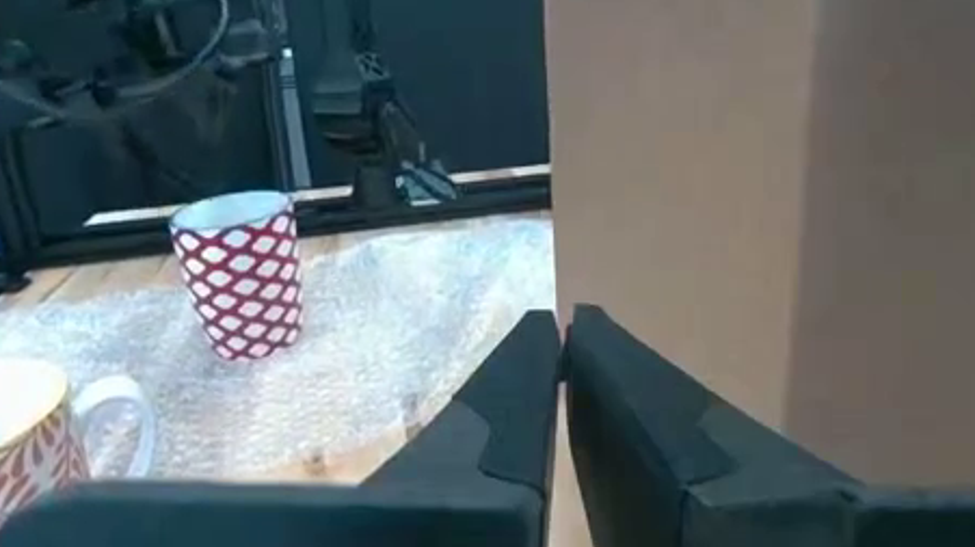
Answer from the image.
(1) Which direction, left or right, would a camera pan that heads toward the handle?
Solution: left
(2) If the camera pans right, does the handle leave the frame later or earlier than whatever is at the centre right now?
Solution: earlier
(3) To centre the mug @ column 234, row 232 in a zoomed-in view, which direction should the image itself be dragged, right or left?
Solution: right
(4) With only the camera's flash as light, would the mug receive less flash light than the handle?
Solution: yes
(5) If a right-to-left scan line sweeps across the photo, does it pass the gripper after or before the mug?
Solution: before
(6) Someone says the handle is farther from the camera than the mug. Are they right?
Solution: no
